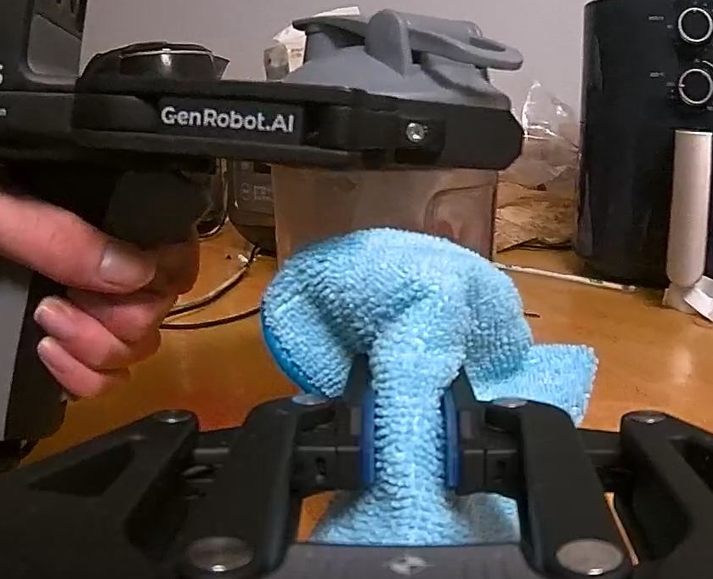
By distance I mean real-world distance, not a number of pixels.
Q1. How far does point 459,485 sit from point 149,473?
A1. 0.049 m

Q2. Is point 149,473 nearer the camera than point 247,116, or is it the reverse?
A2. Point 149,473

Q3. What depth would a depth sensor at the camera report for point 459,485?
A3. 0.098 m

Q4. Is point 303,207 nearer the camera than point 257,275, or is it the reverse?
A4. Point 303,207

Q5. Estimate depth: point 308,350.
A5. 0.136 m

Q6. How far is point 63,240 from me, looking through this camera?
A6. 0.190 m

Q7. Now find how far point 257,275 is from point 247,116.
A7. 0.536 m

